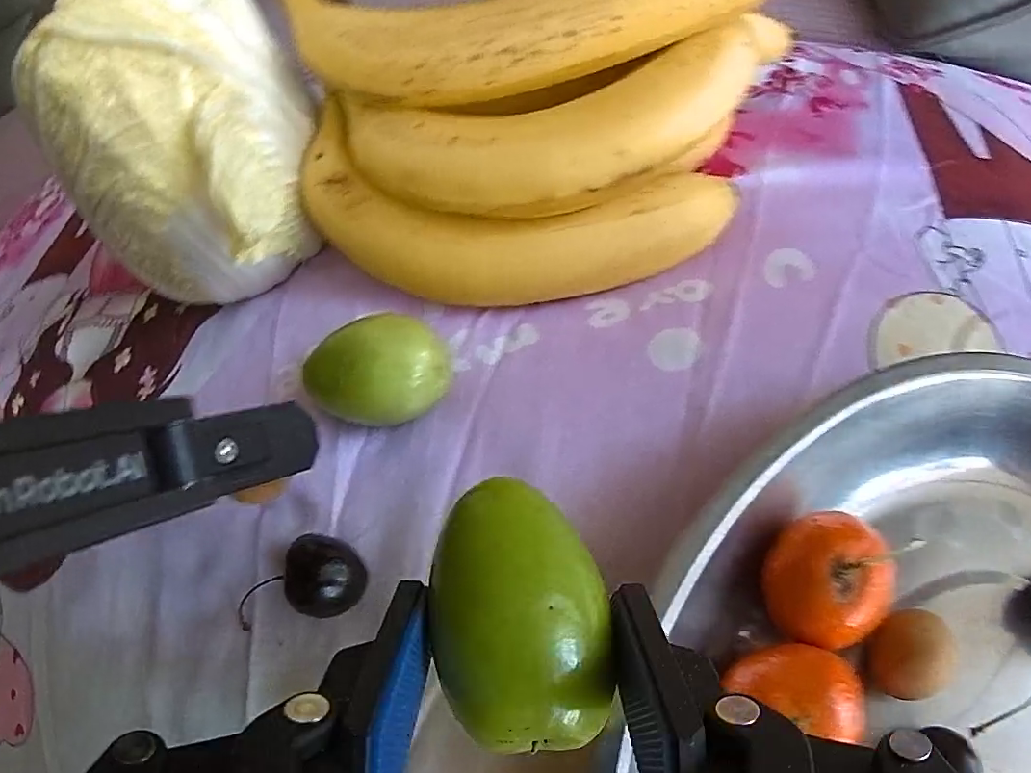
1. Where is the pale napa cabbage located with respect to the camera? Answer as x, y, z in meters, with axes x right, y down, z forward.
[-0.111, -0.104, 0.146]
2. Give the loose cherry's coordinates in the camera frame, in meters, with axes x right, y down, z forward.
[-0.060, 0.042, 0.176]
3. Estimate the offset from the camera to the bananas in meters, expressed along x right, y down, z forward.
[0.006, -0.096, 0.177]
